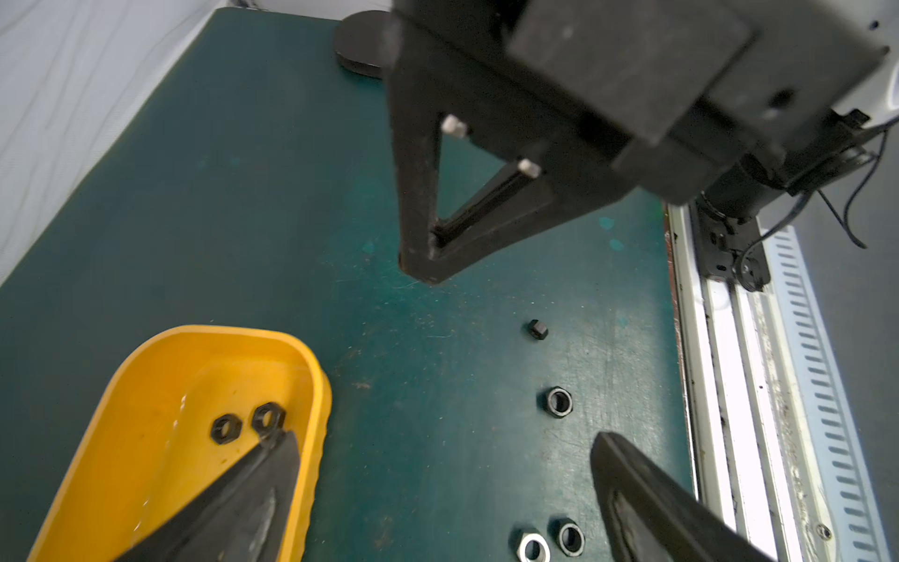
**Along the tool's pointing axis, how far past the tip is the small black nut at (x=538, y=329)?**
Around 18.9 cm forward.

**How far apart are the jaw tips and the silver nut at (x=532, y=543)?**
Distance is 23.2 cm.

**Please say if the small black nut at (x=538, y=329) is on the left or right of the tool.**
Pretty sure it's right.

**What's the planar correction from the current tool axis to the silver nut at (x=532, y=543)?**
To line the gripper up with the silver nut at (x=532, y=543) in its own frame, it should move 7.1 cm right and 21.0 cm down.

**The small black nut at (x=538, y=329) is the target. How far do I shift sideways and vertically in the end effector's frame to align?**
It's 9.2 cm right and 9.8 cm down in the gripper's frame.

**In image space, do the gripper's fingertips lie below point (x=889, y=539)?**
No.

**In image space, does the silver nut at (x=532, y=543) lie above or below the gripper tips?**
In the photo, the silver nut at (x=532, y=543) is below the gripper tips.

